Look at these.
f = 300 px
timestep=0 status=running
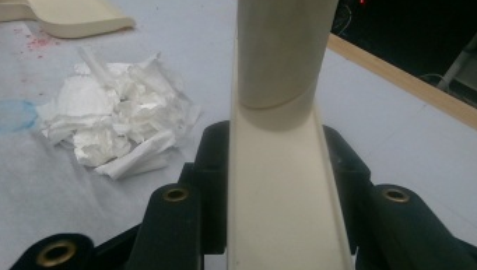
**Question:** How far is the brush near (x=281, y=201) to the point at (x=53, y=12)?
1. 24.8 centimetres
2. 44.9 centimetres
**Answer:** 2. 44.9 centimetres

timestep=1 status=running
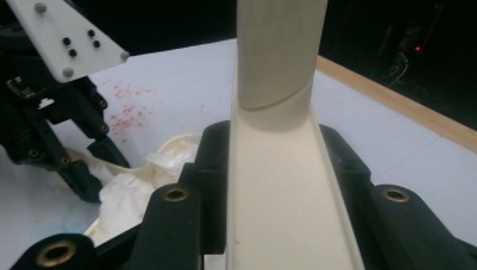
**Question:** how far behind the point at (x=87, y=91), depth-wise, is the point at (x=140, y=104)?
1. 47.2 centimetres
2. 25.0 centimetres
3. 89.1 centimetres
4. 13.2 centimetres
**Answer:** 4. 13.2 centimetres

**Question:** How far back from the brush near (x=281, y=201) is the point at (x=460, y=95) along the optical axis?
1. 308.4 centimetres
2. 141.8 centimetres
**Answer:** 2. 141.8 centimetres

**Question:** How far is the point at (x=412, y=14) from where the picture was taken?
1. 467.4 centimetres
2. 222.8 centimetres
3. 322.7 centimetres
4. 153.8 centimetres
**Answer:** 4. 153.8 centimetres

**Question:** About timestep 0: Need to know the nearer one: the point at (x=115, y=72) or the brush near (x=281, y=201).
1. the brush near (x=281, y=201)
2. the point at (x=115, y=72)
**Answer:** 1. the brush near (x=281, y=201)

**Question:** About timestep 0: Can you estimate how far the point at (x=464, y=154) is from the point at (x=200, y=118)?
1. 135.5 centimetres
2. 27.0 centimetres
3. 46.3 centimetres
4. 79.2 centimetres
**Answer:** 2. 27.0 centimetres

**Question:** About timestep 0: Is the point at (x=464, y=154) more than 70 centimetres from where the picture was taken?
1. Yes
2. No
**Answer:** 2. No

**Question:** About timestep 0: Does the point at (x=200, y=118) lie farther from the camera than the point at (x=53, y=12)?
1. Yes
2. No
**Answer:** 2. No

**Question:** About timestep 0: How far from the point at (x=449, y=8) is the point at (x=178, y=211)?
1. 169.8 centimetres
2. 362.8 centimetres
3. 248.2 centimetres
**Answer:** 1. 169.8 centimetres

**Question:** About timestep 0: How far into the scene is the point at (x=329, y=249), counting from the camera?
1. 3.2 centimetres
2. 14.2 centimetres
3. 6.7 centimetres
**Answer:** 3. 6.7 centimetres

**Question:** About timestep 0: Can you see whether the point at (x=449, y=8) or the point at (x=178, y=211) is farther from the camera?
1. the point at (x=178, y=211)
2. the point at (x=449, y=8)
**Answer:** 2. the point at (x=449, y=8)

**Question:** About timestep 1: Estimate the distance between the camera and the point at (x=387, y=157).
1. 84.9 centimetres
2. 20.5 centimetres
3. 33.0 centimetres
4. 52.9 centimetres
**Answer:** 3. 33.0 centimetres

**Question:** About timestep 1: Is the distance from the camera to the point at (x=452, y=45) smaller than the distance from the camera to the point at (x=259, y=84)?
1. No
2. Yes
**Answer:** 1. No

